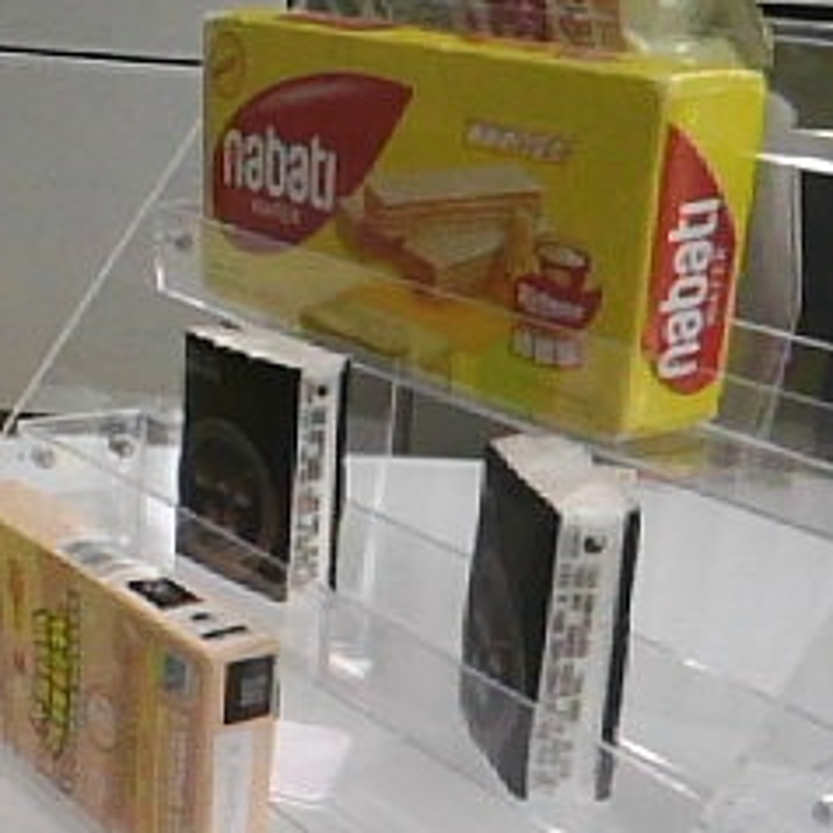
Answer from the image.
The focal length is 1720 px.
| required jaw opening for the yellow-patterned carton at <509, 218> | 4 inches |
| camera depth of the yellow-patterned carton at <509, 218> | 18 inches |
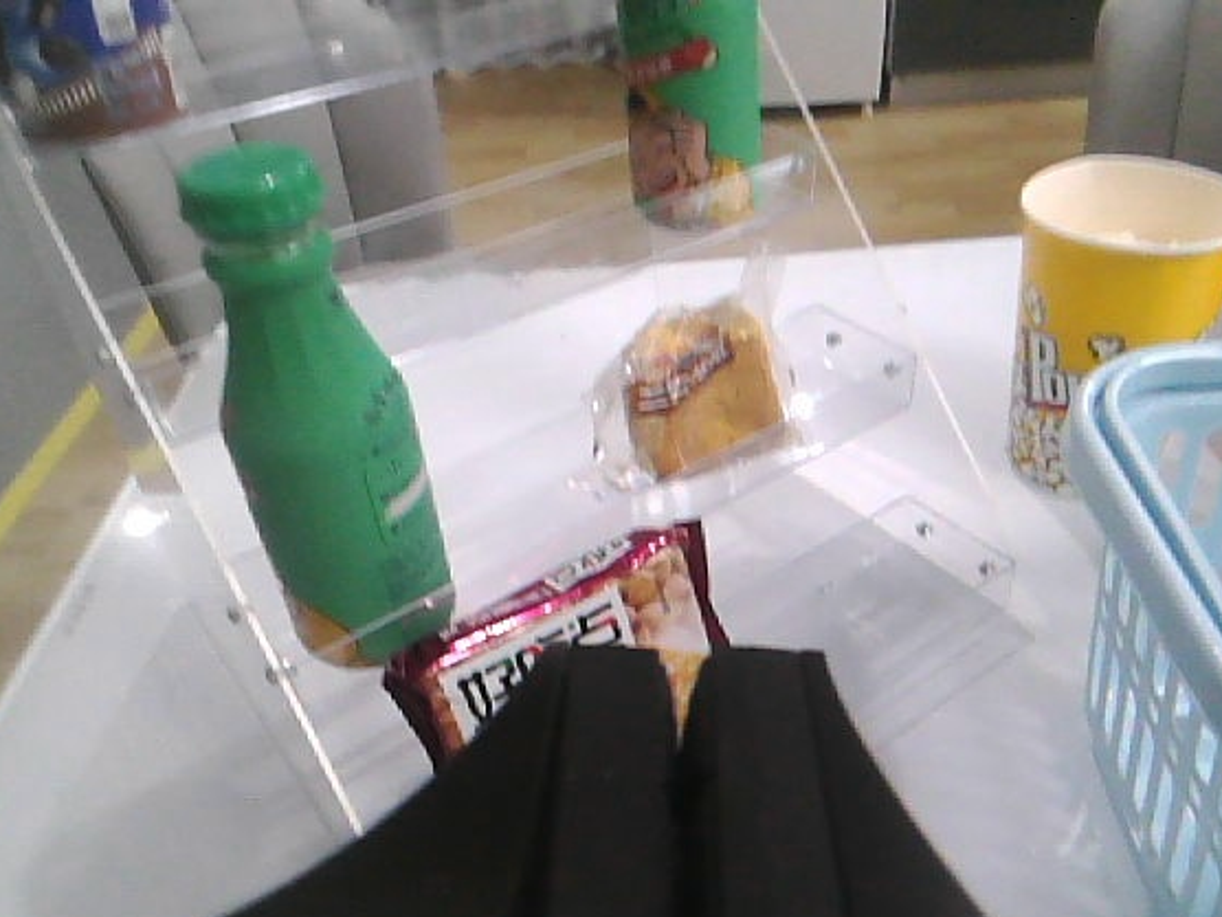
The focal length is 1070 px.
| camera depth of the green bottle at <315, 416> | 14 inches |
